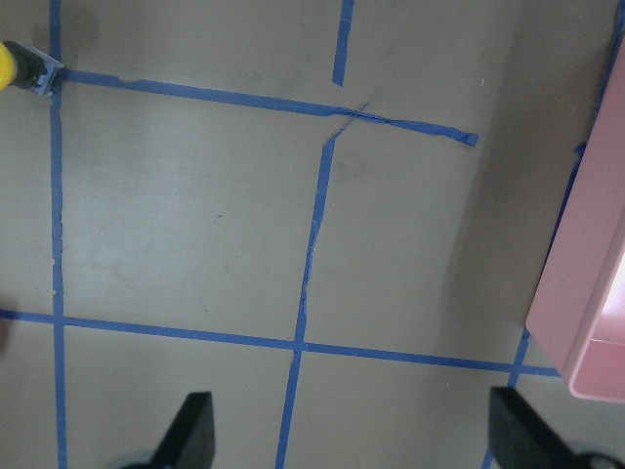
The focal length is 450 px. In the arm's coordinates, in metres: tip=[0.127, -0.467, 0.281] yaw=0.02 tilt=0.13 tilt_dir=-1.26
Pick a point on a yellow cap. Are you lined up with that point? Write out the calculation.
Yellow cap: pixel (7, 63)
Spot straight below the gripper: (318, 230)
Gap right in the picture ≈ -0.220 m
Gap up in the picture ≈ 0.145 m
Picture right, in the arm's axes = (cos(yaw), sin(yaw)) = (cos(0.02), sin(0.02)) = (1.000, 0.020)
Picture up, in the arm's axes = (-sin(yaw), cos(yaw)) = (-0.020, 1.000)
Move = gap right * picture right + gap up * picture up = -0.220 * (1.000, 0.020) + 0.145 * (-0.020, 1.000) = (-0.223, 0.141) m
New position = tip + move = (0.127, -0.467) + (-0.223, 0.141) = (-0.096, -0.326) m
Length of the move = sqrt((-0.223)^2 + 0.141^2) = 0.264 m
Lined up (within 0.02 m)? 0.264 >= 0.02, so no
